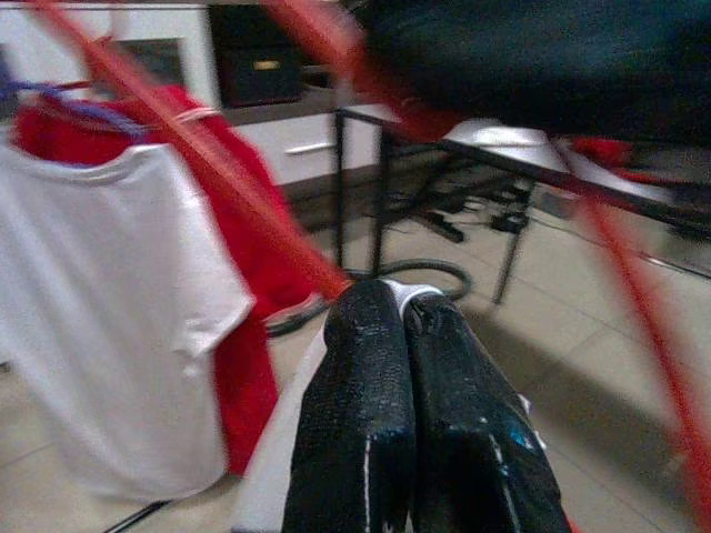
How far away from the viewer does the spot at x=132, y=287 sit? It's roughly 49.8 cm from the lens.
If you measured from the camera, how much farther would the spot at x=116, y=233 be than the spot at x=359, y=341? That's about 40.1 cm.
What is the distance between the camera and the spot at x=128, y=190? 44.1 cm from the camera.
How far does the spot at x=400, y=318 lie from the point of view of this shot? That's 8.0 cm.
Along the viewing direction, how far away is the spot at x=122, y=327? The camera is 53.6 cm from the spot at x=122, y=327.
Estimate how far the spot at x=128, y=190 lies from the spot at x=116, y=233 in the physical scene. Roughly 5.6 cm in a straight line.
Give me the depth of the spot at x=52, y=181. About 45.5 cm from the camera.
